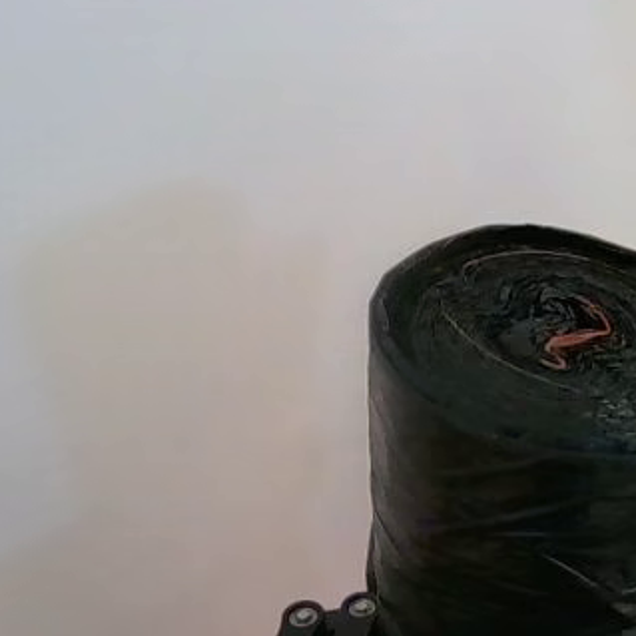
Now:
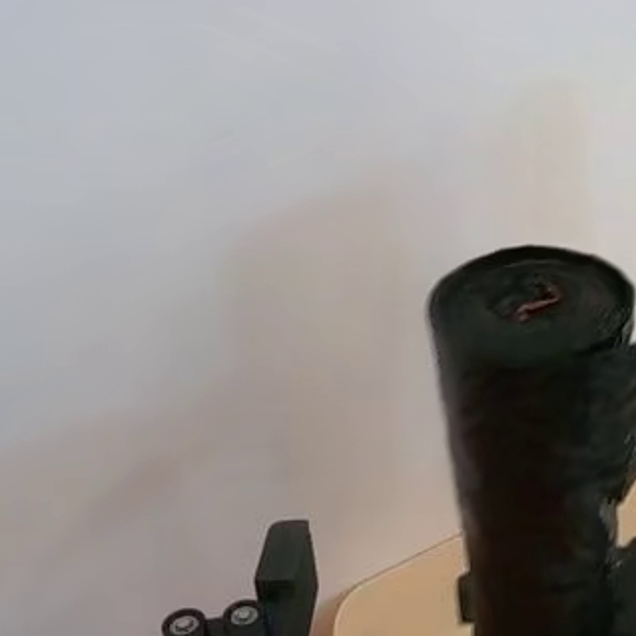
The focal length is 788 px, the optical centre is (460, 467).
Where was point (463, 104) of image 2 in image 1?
out of view
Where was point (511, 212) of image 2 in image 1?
[614, 105]
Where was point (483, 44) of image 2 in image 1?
out of view
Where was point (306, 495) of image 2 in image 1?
hidden
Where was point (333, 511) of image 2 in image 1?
hidden
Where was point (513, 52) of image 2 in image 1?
out of view
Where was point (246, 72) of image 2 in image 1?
out of view
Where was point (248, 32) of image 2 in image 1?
out of view
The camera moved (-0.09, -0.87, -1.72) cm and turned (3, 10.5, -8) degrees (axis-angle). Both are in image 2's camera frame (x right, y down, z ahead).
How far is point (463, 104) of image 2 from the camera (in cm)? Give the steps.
In image 1: out of view, so can't triangulate
Estimated depth ~ 26.1 cm
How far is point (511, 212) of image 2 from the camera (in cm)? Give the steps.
In image 1: (614, 105)
Lens distortion: small
With the camera's turn undone = (614, 105) rotated by (-3, -10.5, 8) degrees = (510, 175)
Disparity in y = 175 - 212 = -37 px
Pixels from centre = 175 - 467 = -292 px
Depth = (focal length * move down - pixels from centre * move ahead) / disparity = (788 * (-0.87) - (-292) * (-1.72)) / (-37) = (-685.56 - 502.24) / (-37) = -1187.8 / (-37) = 32.1 cm
